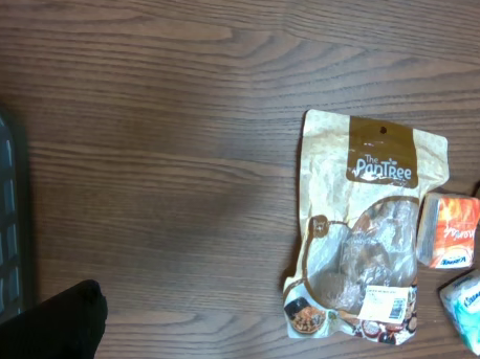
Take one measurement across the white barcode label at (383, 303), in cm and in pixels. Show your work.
Real span ≈ 3.5 cm
Opposite edges: (381, 322), (385, 287)
Apparent span = sqrt((385 - 381)^2 + (322 - 287)^2) = 35 px
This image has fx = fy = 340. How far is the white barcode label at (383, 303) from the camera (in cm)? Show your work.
Distance from the camera = focal length * real span / apparent span = 340 * 3.5 / 35 = 34.0 cm
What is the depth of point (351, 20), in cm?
32.7
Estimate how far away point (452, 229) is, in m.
0.335
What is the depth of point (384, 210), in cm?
32.9
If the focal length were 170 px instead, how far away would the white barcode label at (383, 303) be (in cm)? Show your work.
Distance from the camera = focal length * real span / apparent span = 170 * 3.5 / 35 = 17.0 cm
